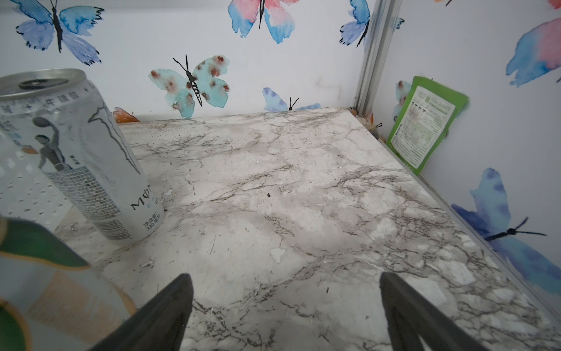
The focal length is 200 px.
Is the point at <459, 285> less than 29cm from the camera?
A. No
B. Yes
B.
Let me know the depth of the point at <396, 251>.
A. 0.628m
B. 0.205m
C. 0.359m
B.
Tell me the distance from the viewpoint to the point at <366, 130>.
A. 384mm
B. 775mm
A.
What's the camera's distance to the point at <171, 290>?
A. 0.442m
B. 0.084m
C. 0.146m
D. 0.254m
B.
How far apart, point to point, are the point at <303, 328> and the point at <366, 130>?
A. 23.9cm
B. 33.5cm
B.
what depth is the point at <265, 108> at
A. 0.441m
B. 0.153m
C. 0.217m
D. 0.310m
A.
